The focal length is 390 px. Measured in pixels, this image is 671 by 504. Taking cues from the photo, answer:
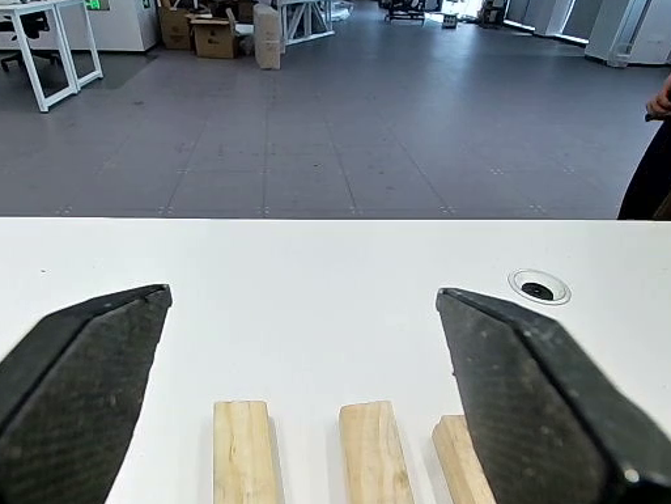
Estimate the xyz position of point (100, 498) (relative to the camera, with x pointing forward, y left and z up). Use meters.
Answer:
(0.066, 0.042, -0.044)

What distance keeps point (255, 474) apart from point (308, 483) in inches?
1.51

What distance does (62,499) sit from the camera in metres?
0.057

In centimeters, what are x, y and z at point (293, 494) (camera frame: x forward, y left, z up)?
(22.8, 2.5, -14.5)

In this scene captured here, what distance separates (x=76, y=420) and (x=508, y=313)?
0.249 ft

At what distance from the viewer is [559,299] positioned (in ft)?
1.363

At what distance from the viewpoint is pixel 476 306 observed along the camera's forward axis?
0.080 meters

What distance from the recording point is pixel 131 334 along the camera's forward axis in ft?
0.278

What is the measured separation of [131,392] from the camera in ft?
0.270

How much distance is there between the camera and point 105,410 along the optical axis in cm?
6.9

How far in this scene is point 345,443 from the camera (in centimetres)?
23.5

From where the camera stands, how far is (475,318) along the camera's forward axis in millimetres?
81

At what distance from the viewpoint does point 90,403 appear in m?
0.065

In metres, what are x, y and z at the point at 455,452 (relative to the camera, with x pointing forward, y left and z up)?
(0.235, -0.072, -0.120)
